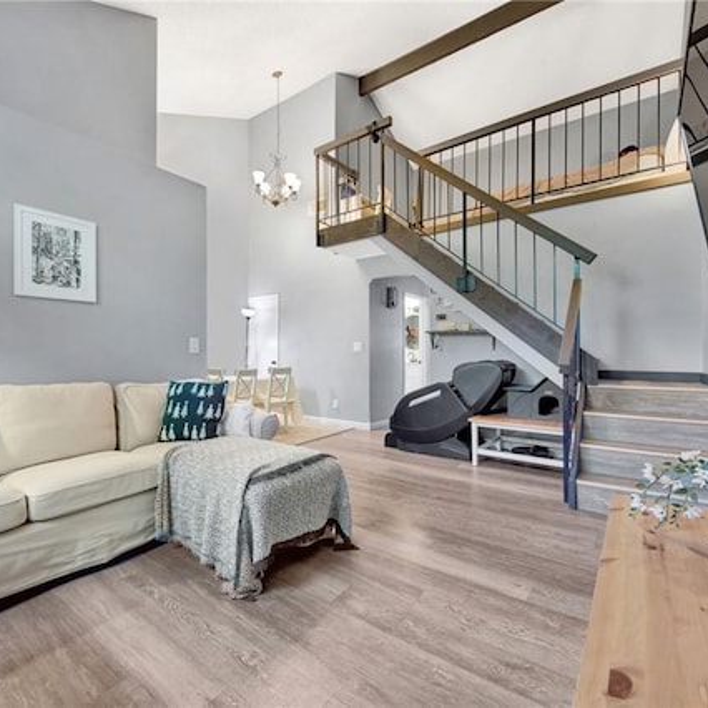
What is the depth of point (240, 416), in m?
2.919
